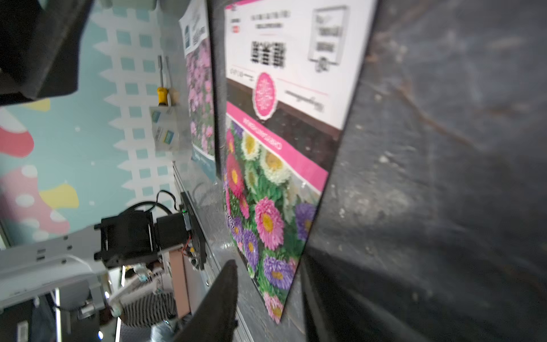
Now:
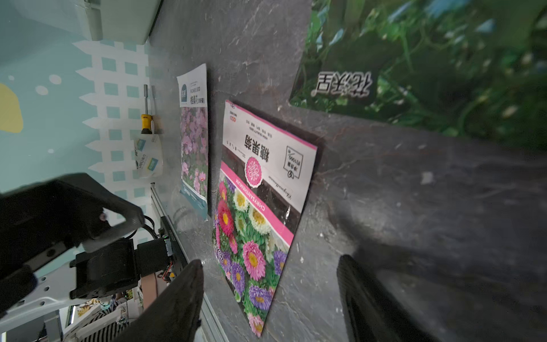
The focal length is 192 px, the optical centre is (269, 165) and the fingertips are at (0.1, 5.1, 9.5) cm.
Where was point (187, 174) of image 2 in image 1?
[196, 135]
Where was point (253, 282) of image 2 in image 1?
[268, 252]
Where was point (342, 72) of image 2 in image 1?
out of view
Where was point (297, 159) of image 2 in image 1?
[334, 25]
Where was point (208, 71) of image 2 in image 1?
out of view
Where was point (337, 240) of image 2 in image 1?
[425, 159]
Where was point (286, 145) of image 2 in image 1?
[313, 8]
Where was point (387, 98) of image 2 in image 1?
out of view
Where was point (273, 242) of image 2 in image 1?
[294, 192]
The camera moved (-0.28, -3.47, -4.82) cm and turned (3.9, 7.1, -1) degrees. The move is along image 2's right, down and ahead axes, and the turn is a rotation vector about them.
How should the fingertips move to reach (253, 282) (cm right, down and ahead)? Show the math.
In image 1: (268, 252)
Lens distortion: small, but non-square pixels can throw off triangulation
Depth by eye ≈ 17.3 cm
Right of the camera ≈ -1.4 cm
Down from the camera ≈ 9.8 cm
Offset = (right, down, depth) - fingertips = (-1.4, 9.8, 17.3) - (0.1, 5.1, 9.5) = (-1.5, 4.7, 7.8) cm
Between the fingers? no
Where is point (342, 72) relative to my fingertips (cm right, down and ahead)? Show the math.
In image 1: out of view, so can't triangulate
Depth by eye ≈ 9.2 cm
Right of the camera ≈ 3.5 cm
Down from the camera ≈ -4.2 cm
Offset = (right, down, depth) - fingertips = (3.5, -4.2, 9.2) - (0.1, 5.1, 9.5) = (3.4, -9.3, -0.3) cm
Between the fingers? no
